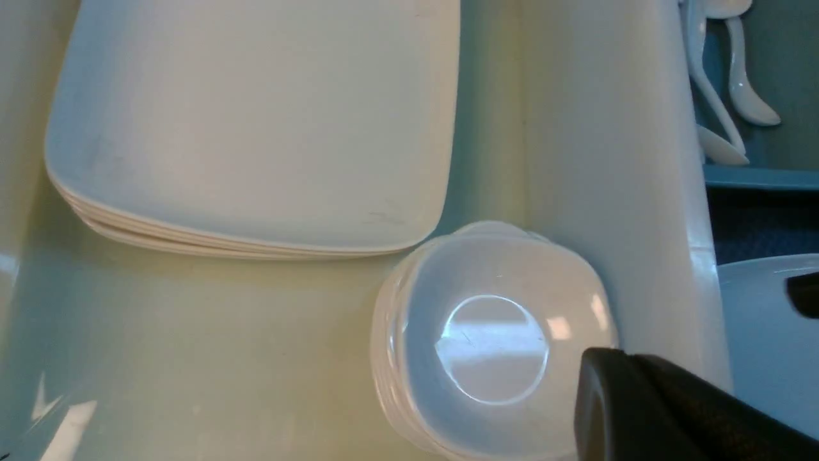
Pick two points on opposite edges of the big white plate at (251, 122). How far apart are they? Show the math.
Real size ≈ 23.9 cm
Opposite edges: (48, 125), (453, 125)
Size in the image = 453 − 48 = 405 px
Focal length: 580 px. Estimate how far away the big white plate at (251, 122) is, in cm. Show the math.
Distance = focal length × real size ÷ size in the image = 580 × 23.9 ÷ 405 = 34.2 cm
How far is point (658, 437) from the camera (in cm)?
8.2
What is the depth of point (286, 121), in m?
0.37
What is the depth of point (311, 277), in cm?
38.7
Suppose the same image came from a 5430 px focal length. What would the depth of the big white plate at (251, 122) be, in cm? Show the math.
Distance = focal length × real size ÷ size in the image = 5430 × 23.9 ÷ 405 = 320.4 cm
